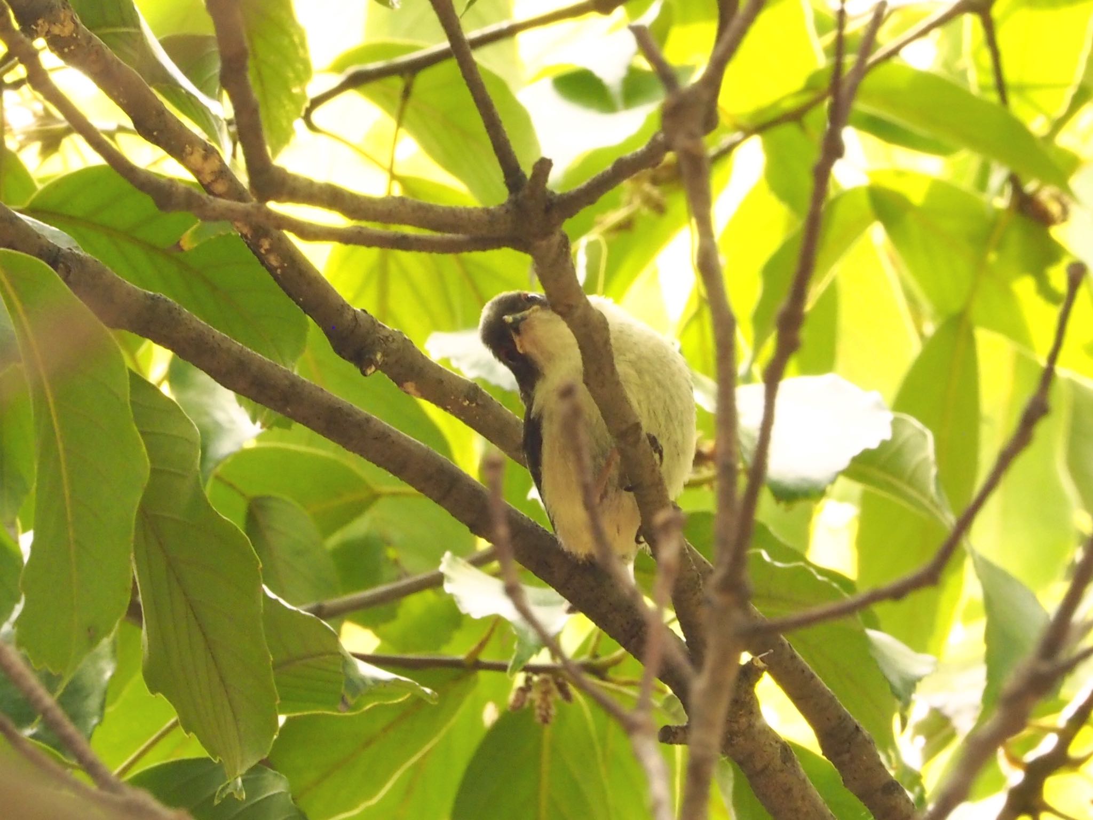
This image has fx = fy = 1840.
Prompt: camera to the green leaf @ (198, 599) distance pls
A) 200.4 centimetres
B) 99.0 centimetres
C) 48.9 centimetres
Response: C

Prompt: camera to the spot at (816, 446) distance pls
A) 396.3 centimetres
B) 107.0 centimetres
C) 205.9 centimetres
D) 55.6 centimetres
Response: D

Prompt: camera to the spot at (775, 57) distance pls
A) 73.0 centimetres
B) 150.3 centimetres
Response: A

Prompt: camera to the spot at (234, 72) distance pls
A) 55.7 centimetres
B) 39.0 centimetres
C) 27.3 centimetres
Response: B

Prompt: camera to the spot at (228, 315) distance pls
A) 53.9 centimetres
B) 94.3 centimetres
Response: A

